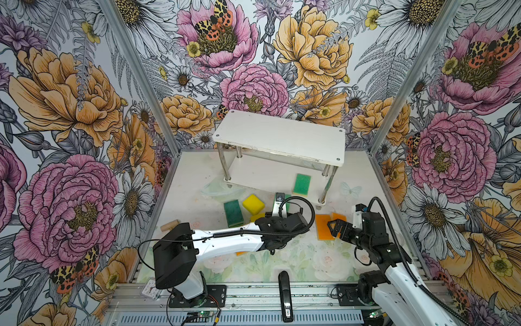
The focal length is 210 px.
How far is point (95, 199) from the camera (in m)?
0.684
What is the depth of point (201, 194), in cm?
104.6
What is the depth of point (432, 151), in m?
0.840
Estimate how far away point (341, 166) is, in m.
0.730
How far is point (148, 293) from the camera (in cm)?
74.5
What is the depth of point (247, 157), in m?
1.130
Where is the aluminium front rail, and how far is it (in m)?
(189, 305), 0.663 m
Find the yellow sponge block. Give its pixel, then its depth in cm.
(255, 206), 99.2 cm
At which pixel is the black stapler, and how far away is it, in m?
(283, 277), 0.764 m
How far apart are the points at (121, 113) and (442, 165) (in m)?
1.266
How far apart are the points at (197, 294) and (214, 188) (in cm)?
53.1
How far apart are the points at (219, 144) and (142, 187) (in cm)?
43.8
